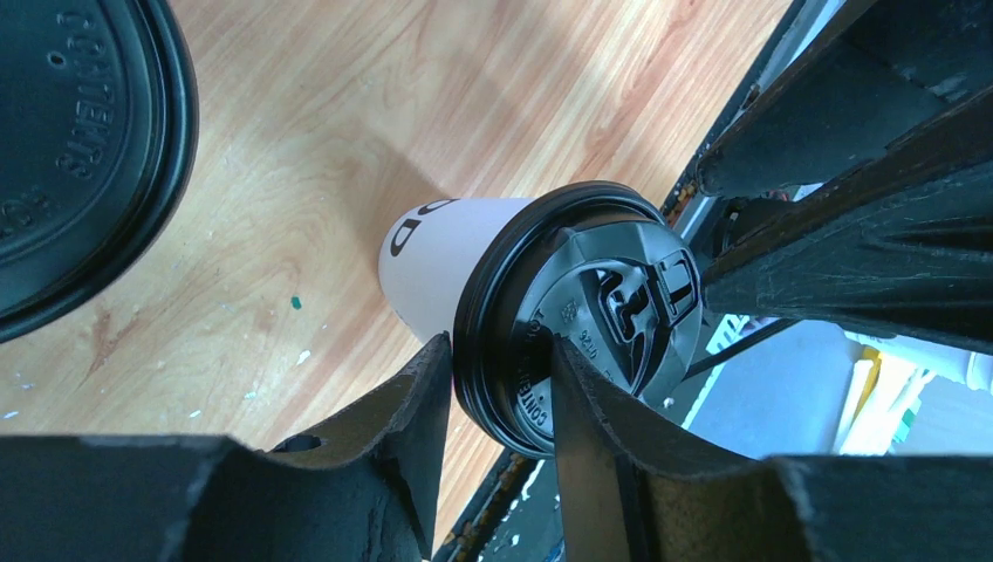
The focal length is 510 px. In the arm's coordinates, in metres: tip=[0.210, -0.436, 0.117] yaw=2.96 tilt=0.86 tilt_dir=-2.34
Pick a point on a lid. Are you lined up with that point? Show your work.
Lid: pixel (97, 84)
Going straight down, the gripper lands at: (500, 345)
Gap right in the picture ≈ -0.086 m
Gap up in the picture ≈ 0.063 m
Picture right, in the arm's axes = (cos(yaw), sin(yaw)) = (cos(2.96), sin(2.96)) = (-0.984, 0.181)
Picture up, in the arm's axes = (-sin(yaw), cos(yaw)) = (-0.181, -0.984)
Move = gap right × picture right + gap up × picture up = -0.086 × (-0.984, 0.181) + 0.063 × (-0.181, -0.984) = (0.073, -0.078) m
Target = tip + move = (0.210, -0.436) + (0.073, -0.078) = (0.283, -0.514) m
Length of the move = √(0.073² + (-0.078)²) = 0.107 m
Lined up (within 0.02 m)? 0.107 ≥ 0.02, so no
